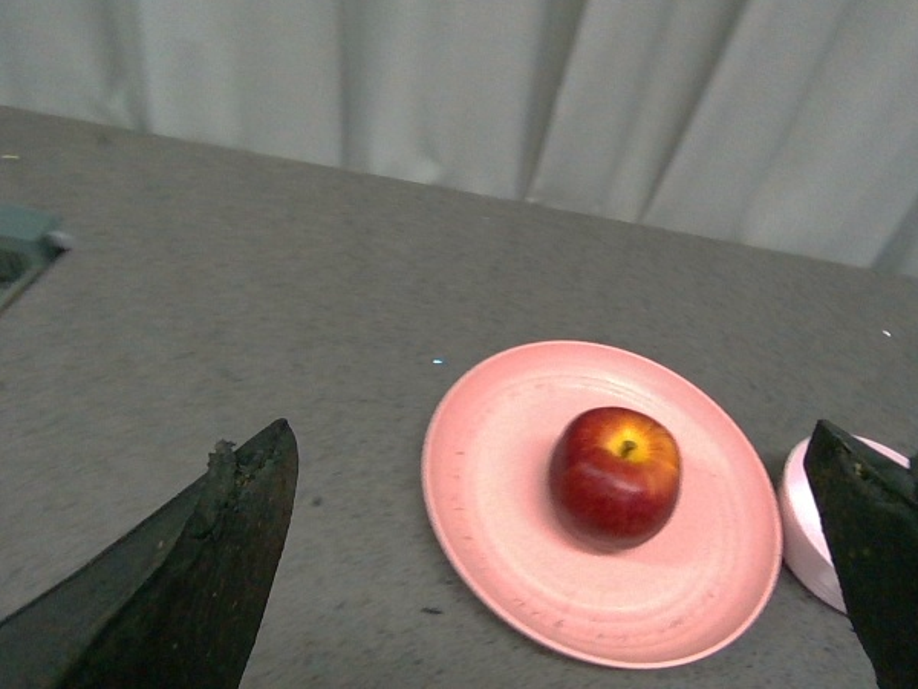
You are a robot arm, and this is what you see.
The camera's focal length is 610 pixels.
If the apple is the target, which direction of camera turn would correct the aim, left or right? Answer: right
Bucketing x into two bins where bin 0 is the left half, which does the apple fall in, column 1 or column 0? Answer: column 1
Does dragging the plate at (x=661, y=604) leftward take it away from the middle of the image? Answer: no
